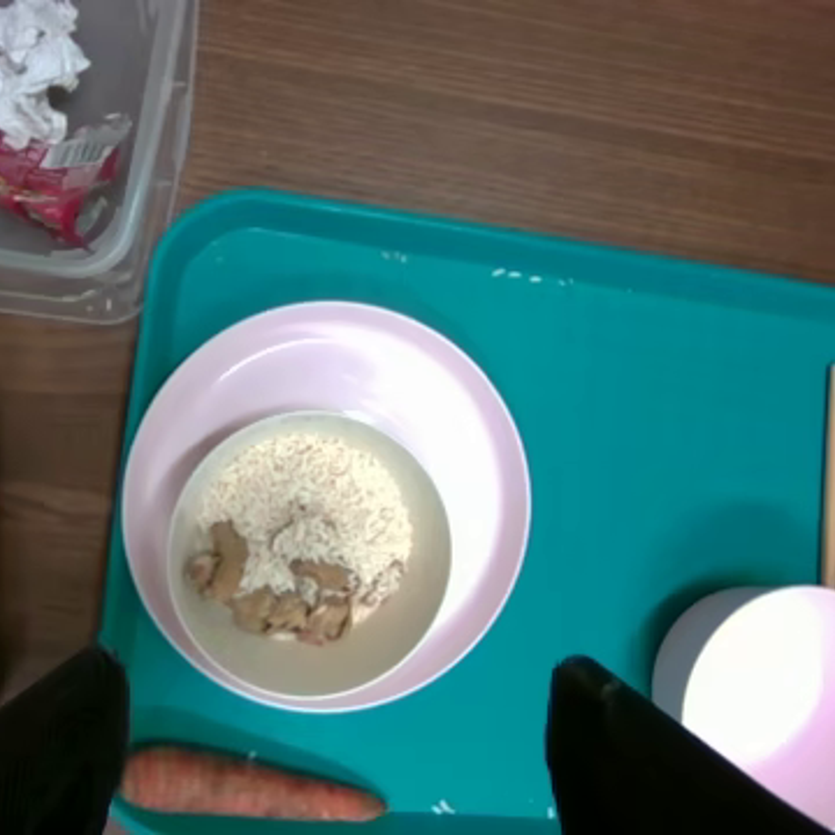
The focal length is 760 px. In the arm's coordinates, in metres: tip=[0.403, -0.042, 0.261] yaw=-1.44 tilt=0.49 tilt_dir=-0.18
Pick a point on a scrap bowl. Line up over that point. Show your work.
Scrap bowl: pixel (309, 557)
Going straight down, the gripper lands at: (249, 501)
Error right in the picture ≈ 0.025 m
Error up in the picture ≈ -0.023 m
Picture right, in the arm's axes = (cos(yaw), sin(yaw)) = (cos(-1.44), sin(-1.44)) = (0.130, -0.991)
Picture up, in the arm's axes = (-sin(yaw), cos(yaw)) = (0.991, 0.130)
Move = error right × picture right + error up × picture up = 0.025 × (0.130, -0.991) + (-0.023) × (0.991, 0.130) = (-0.020, -0.028) m
Target = tip + move = (0.403, -0.042) + (-0.020, -0.028) = (0.383, -0.070) m
Length of the move = √((-0.020)² + (-0.028)²) = 0.034 m
Lined up before moving (within 0.02 m)? 0.034 ≥ 0.02, so no
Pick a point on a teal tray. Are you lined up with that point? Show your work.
Teal tray: pixel (643, 349)
Going straight down, the gripper lands at: (249, 501)
Error right in the picture ≈ 0.202 m
Error up in the picture ≈ 0.075 m
Picture right, in the arm's axes = (cos(yaw), sin(yaw)) = (cos(-1.44), sin(-1.44)) = (0.130, -0.991)
Picture up, in the arm's axes = (-sin(yaw), cos(yaw)) = (0.991, 0.130)
Move = error right × picture right + error up × picture up = 0.202 × (0.130, -0.991) + 0.075 × (0.991, 0.130) = (0.101, -0.190) m
Target = tip + move = (0.403, -0.042) + (0.101, -0.190) = (0.504, -0.232) m
Length of the move = √(0.101² + (-0.190)²) = 0.215 m
Lined up (within 0.02 m)? 0.215 ≥ 0.02, so no
